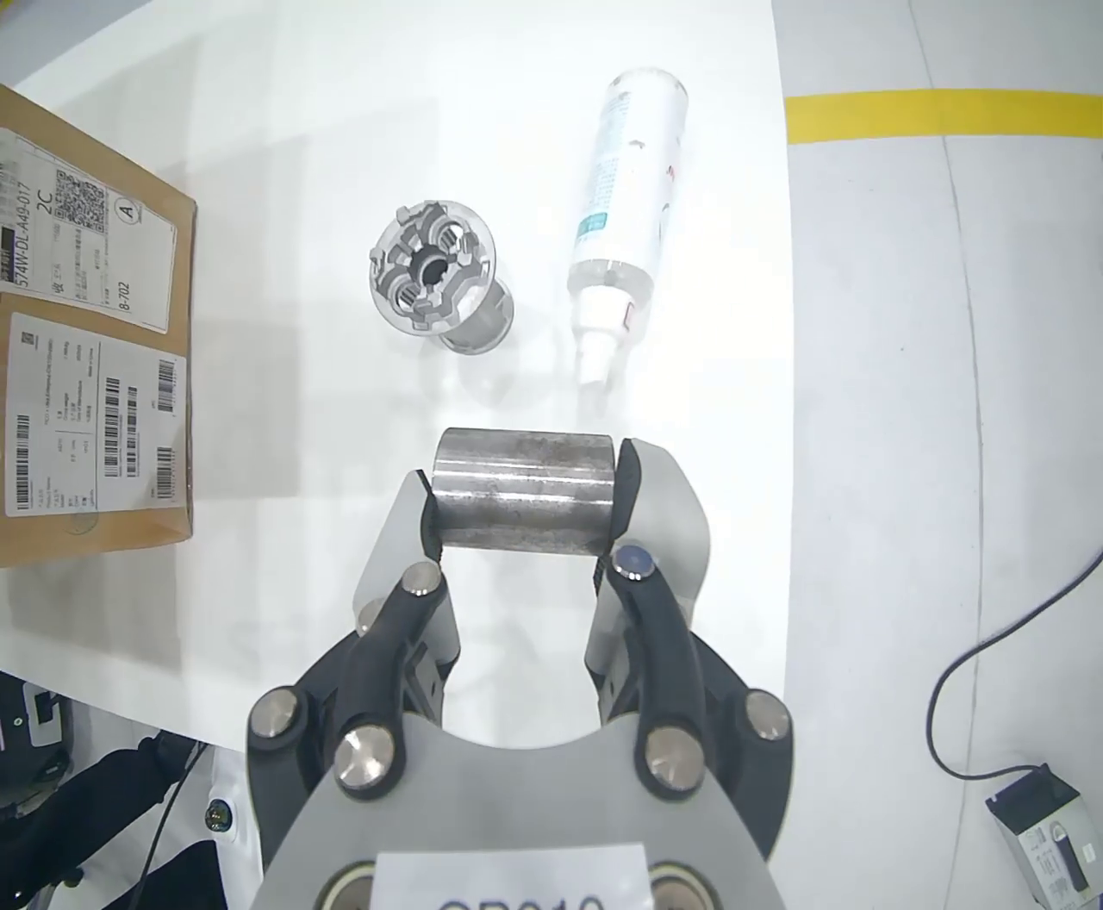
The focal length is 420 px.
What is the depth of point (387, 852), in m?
0.049
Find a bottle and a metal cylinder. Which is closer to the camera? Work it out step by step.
Bottle: pixel (630, 191), depth ≈ 17.5 cm
Metal cylinder: pixel (515, 515), depth ≈ 11.1 cm
Comparison: 11.1 < 17.5
Closer: metal cylinder
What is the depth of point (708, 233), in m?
0.205
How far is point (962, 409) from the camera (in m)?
0.669
